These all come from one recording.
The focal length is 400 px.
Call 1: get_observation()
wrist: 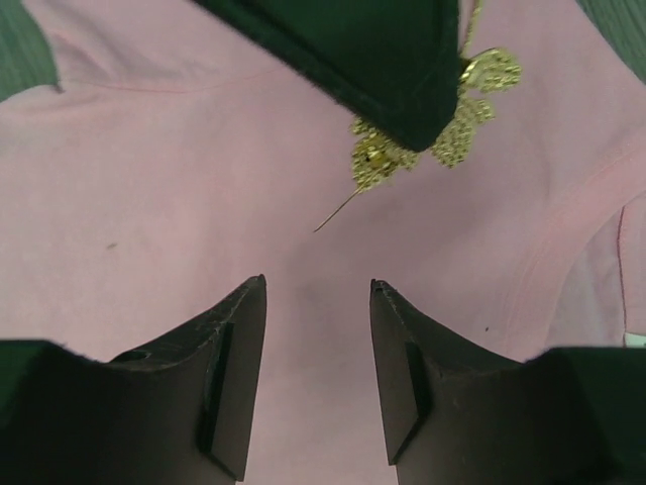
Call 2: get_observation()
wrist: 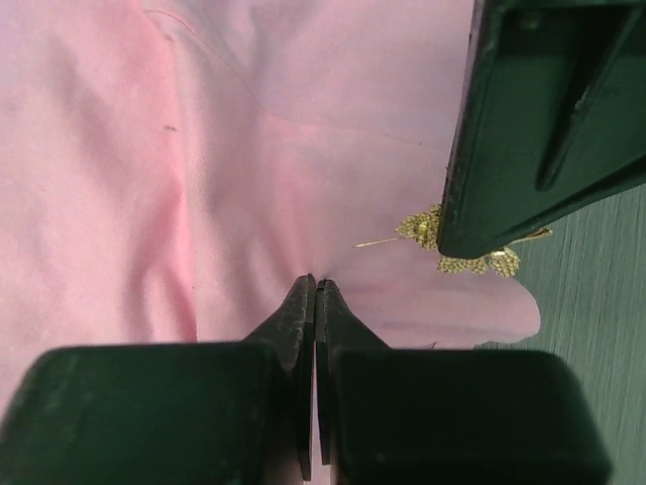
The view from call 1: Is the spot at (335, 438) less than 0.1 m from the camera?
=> no
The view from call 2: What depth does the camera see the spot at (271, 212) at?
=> Roughly 0.172 m.
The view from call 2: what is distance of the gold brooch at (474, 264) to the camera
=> 0.135 m from the camera.
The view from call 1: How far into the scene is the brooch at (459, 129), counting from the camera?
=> Its depth is about 0.089 m.
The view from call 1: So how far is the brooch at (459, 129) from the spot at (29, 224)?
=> 0.187 m
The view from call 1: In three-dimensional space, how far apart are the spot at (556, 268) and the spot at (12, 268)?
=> About 0.250 m apart.
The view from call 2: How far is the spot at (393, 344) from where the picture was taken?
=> It's about 0.185 m away.
